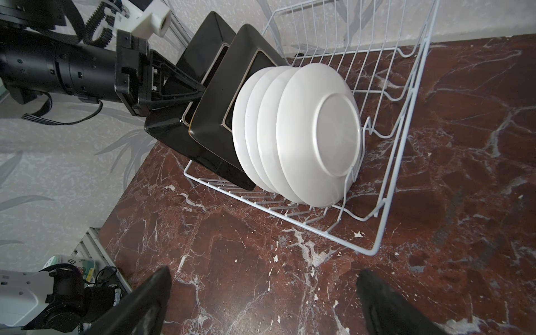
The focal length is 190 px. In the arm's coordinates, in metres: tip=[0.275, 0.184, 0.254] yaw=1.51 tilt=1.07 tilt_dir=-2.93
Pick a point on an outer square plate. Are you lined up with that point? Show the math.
Outer square plate: pixel (203, 43)
Going straight down, the gripper lands at: (331, 285)
Offset right in the picture ≈ -0.099 m
Offset up in the picture ≈ 0.302 m
Picture right, in the arm's axes = (cos(yaw), sin(yaw)) = (cos(1.51), sin(1.51)) = (0.061, 0.998)
Picture up, in the arm's axes = (-sin(yaw), cos(yaw)) = (-0.998, 0.061)
Move = offset right × picture right + offset up × picture up = -0.099 × (0.061, 0.998) + 0.302 × (-0.998, 0.061) = (-0.307, -0.080) m
Goal = tip + move = (0.275, 0.184) + (-0.307, -0.080) = (-0.032, 0.104) m
Length of the move = √((-0.307)² + (-0.080)²) = 0.317 m
Lined up (within 0.02 m)? 0.317 ≥ 0.02, so no
